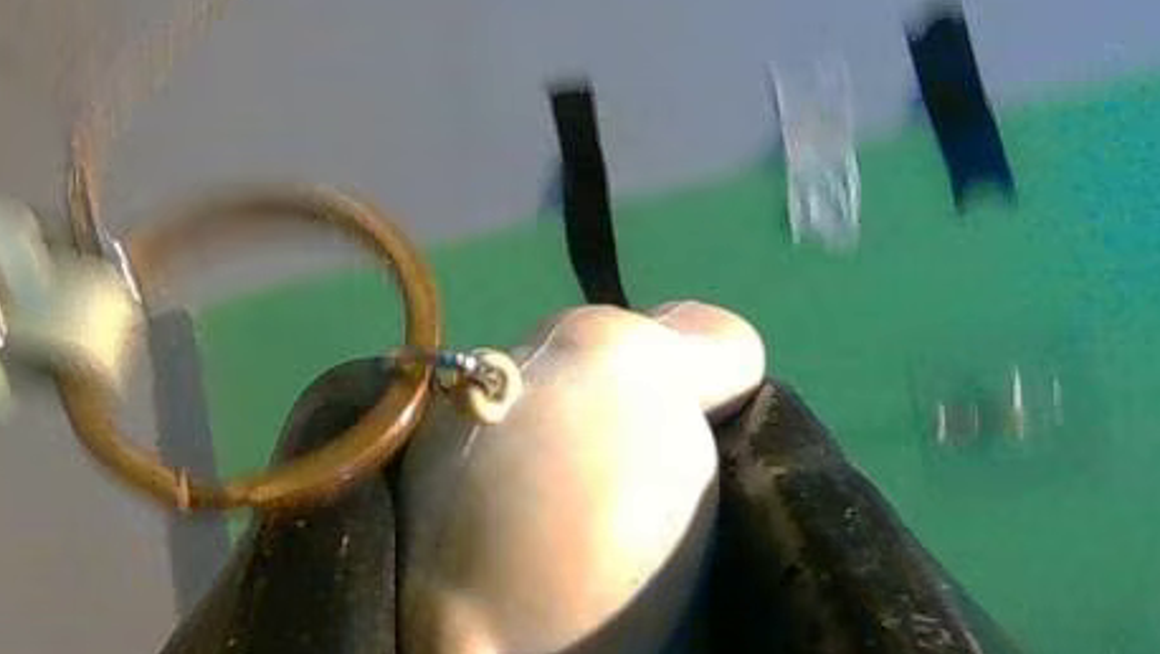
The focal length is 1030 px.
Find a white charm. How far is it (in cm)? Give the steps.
Location: (561, 523)
Opposite edges: (407, 553), (674, 629)
Apparent size = √((674 − 407)² + (629 − 553)²) = 278 px
Physical size ≈ 2.0 cm
Depth = focal length × physical size / apparent size = 1030 × 2.0 / 278 = 7.4 cm
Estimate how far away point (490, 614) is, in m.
0.071
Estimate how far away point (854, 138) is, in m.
0.348
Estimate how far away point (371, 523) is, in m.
0.072
